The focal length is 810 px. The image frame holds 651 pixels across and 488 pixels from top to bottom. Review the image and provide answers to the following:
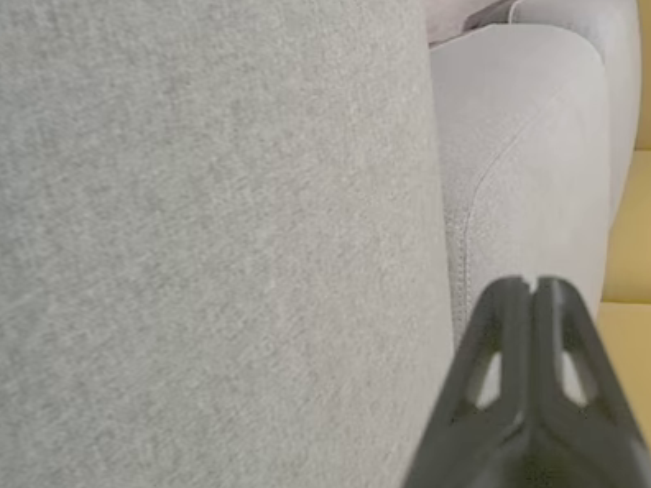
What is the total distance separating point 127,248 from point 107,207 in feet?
0.033

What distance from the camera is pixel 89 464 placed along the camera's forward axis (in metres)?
0.173

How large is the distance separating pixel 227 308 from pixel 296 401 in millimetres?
48

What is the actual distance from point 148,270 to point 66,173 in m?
0.030

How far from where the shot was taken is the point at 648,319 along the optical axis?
1.601 meters

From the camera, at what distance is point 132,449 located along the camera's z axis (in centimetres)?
18.3

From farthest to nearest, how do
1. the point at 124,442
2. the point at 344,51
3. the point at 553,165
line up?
the point at 553,165
the point at 344,51
the point at 124,442

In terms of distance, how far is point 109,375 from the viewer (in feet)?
0.579

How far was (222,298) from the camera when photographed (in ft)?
0.693

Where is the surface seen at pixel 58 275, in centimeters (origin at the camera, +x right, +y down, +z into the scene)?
(-4.8, 0.6, 16.4)

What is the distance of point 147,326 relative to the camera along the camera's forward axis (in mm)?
187

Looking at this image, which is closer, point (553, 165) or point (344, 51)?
point (344, 51)

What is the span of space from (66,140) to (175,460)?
3.04 inches

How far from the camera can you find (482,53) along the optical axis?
1139 millimetres

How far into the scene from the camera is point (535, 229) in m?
0.765

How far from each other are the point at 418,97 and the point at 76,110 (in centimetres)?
22.8

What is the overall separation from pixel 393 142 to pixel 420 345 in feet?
0.309

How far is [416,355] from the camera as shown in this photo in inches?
14.04

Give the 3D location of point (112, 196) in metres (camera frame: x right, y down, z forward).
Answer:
(-0.041, -0.010, 0.176)

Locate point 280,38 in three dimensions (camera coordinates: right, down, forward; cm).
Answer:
(-1.2, -5.8, 23.6)

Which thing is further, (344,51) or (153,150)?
(344,51)

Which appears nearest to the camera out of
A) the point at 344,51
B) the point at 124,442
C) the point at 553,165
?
the point at 124,442

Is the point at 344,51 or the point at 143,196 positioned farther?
the point at 344,51
